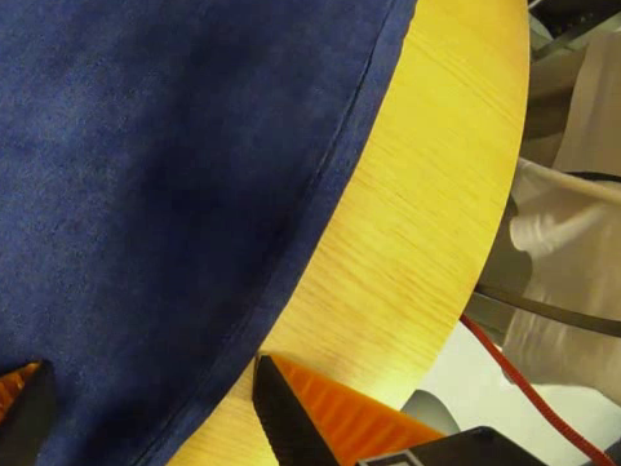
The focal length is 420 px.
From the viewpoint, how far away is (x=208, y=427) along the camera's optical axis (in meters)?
0.149

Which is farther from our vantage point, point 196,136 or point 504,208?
point 504,208

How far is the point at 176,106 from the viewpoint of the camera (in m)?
0.139

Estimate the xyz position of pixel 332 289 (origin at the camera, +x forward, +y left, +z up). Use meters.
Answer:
(0.165, -0.010, -0.025)

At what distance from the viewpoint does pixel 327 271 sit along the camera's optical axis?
164 mm

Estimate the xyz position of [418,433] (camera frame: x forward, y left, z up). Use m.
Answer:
(0.101, -0.036, -0.061)

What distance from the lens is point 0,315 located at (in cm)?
11.2

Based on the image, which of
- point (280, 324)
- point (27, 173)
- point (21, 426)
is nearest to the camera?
point (21, 426)

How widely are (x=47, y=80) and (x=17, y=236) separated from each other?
69mm

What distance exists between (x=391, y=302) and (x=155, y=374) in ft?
0.334

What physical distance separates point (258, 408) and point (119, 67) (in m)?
0.156

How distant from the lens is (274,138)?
152 mm

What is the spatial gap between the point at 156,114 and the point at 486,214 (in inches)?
6.50

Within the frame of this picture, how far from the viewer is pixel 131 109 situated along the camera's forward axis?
0.434ft

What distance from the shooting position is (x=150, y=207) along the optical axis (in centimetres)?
13.4

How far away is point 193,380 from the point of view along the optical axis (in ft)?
0.457

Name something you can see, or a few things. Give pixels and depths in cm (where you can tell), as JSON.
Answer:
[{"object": "black cable", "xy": [615, 327]}, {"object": "yellow wooden table", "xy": [433, 147], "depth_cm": 18.8}, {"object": "red cable", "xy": [536, 408]}]

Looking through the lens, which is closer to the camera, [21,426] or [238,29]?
[21,426]
